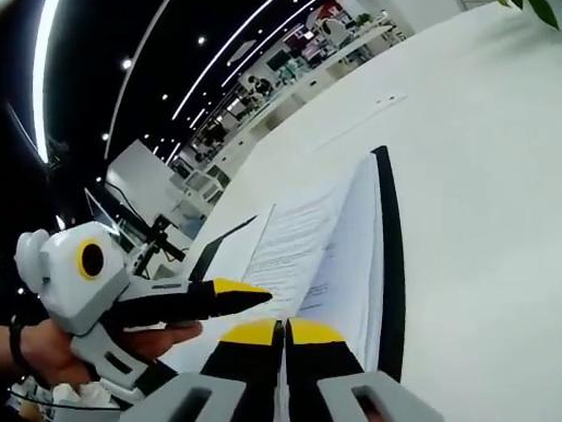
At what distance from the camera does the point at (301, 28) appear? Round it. 3.80 metres
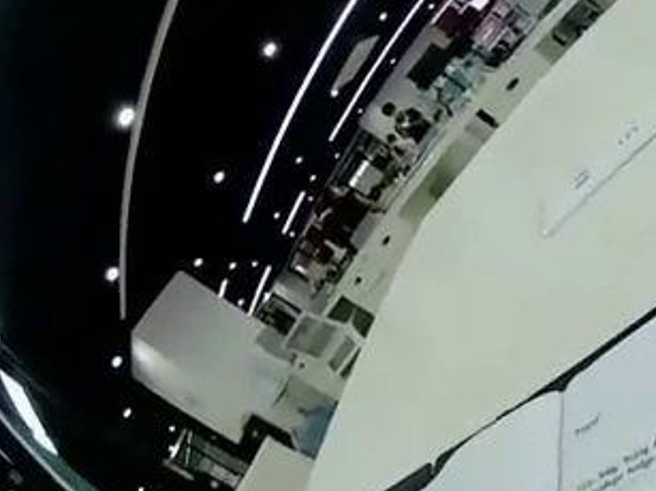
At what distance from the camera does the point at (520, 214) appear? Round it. 0.38 metres
